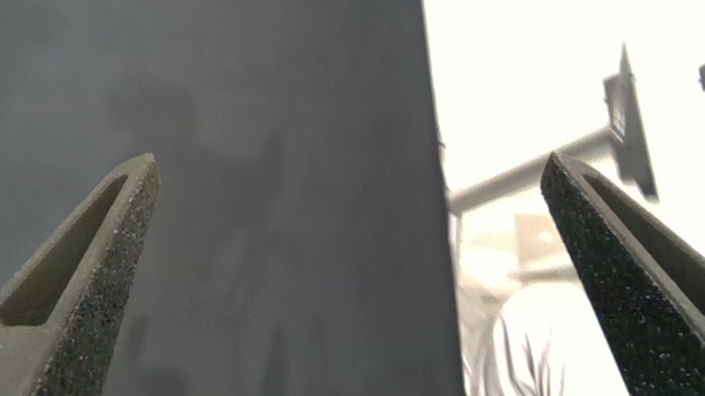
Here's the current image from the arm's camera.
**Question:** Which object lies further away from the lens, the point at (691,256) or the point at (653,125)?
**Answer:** the point at (653,125)

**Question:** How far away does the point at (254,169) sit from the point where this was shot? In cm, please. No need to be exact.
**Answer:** about 41cm

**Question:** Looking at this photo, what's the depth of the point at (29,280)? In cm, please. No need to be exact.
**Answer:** about 8cm

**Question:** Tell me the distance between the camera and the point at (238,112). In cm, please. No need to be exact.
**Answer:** about 42cm

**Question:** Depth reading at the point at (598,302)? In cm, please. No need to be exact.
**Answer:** about 10cm

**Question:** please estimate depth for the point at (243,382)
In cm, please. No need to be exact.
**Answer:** about 37cm

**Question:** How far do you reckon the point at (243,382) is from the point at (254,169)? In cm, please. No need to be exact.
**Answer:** about 16cm

